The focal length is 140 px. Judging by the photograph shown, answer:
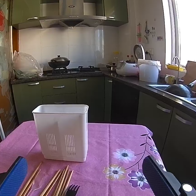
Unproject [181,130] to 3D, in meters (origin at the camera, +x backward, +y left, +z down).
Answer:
(-0.673, -0.475, 0.160)

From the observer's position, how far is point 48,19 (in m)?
1.62

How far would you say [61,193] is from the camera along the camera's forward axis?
258 mm

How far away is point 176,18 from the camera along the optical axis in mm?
1313

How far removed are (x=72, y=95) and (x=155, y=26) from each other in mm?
1464

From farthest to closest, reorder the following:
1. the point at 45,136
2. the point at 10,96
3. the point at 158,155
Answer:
the point at 10,96 → the point at 158,155 → the point at 45,136

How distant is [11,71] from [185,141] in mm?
2066

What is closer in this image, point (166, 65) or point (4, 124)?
point (4, 124)

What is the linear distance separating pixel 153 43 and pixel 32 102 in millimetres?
1789

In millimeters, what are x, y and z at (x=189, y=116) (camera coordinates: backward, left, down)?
(-619, -484, 75)

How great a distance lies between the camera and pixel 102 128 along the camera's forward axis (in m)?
0.58

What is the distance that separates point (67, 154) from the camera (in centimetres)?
36.7

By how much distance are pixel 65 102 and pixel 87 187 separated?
65.92 inches

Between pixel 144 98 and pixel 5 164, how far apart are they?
99.2 centimetres

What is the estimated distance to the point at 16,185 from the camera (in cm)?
7.6

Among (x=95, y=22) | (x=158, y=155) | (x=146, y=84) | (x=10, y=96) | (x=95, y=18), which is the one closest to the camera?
(x=158, y=155)

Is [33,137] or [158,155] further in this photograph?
[33,137]

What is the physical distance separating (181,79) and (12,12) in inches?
89.51

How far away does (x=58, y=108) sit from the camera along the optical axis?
38.7cm

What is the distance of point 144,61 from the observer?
1291 millimetres

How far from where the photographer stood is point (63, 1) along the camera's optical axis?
1.72 m

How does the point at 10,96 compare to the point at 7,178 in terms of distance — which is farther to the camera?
the point at 10,96

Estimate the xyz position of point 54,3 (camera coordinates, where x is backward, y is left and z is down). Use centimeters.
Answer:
(-191.3, 66.9, -163.8)
